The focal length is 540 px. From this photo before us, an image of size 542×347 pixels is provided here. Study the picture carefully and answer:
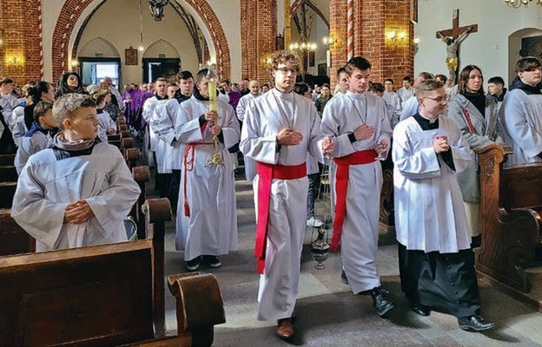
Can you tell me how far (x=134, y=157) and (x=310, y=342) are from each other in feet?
8.61

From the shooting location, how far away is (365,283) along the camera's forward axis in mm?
4340

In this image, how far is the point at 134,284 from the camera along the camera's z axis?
7.72ft

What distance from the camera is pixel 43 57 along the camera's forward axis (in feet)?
59.8

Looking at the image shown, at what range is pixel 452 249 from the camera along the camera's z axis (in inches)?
158

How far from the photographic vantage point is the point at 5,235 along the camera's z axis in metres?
3.37

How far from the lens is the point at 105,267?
2250 millimetres

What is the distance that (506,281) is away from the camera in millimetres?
4621

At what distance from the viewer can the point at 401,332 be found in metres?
3.88

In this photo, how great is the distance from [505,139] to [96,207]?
441cm

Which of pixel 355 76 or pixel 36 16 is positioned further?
pixel 36 16

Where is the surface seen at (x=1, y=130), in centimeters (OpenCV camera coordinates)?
(-453, -72, 911)

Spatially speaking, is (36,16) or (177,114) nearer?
(177,114)

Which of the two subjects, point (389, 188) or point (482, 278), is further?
point (389, 188)

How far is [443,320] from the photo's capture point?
4.09 m

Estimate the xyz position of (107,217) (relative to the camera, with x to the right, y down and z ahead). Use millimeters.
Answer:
(-908, 243, 3010)

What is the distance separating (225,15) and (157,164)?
12.9 metres

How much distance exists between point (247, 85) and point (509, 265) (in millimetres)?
12167

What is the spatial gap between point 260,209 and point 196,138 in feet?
5.53

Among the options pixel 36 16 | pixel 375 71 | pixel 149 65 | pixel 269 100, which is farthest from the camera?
pixel 149 65

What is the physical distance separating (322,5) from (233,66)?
10845 mm

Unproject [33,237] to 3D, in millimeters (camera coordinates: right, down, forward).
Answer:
(-1384, 372, 3162)

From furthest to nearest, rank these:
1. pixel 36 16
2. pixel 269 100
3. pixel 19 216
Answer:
pixel 36 16 > pixel 269 100 > pixel 19 216
